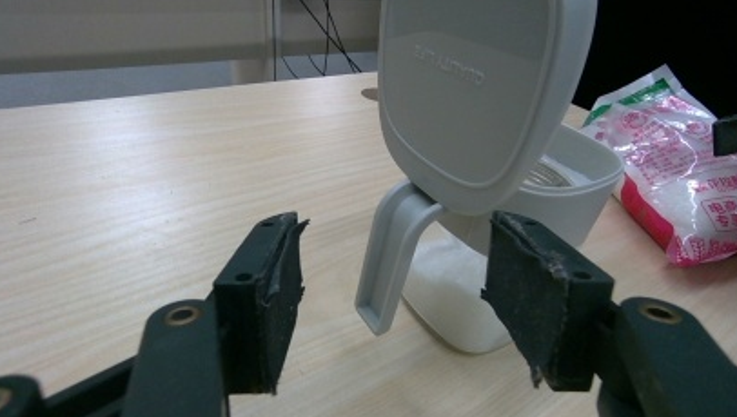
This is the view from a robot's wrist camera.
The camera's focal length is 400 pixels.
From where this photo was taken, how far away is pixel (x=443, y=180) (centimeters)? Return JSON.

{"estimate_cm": 14.0}

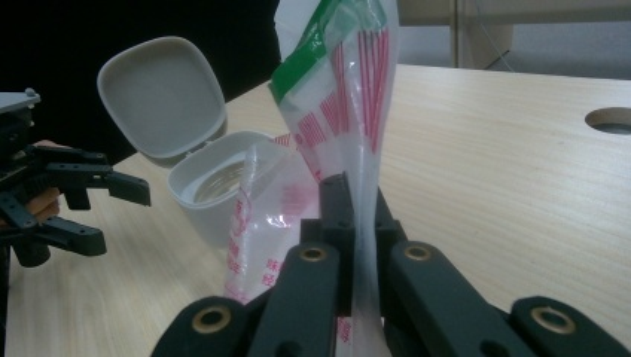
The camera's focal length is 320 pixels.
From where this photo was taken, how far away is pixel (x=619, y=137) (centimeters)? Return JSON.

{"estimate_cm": 29.8}

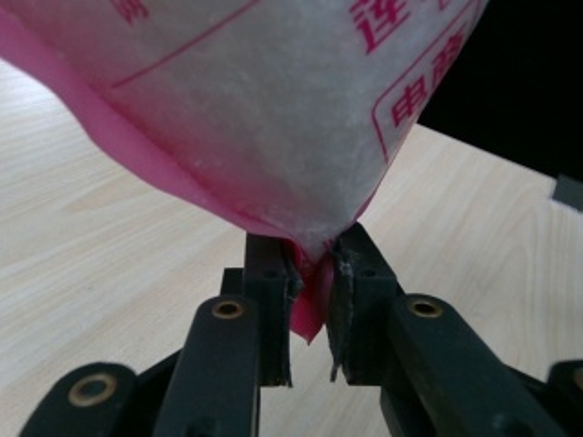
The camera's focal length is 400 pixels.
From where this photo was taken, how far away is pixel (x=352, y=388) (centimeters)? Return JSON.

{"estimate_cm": 14.7}

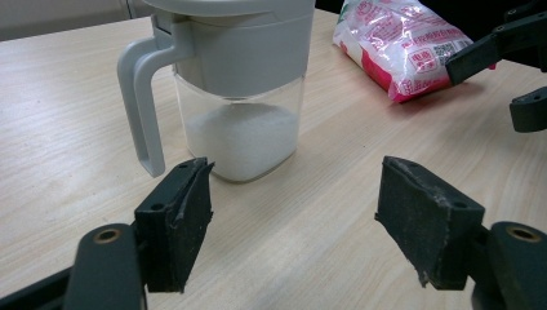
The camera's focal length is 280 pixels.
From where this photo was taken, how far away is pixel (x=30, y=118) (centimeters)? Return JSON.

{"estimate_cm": 24.0}

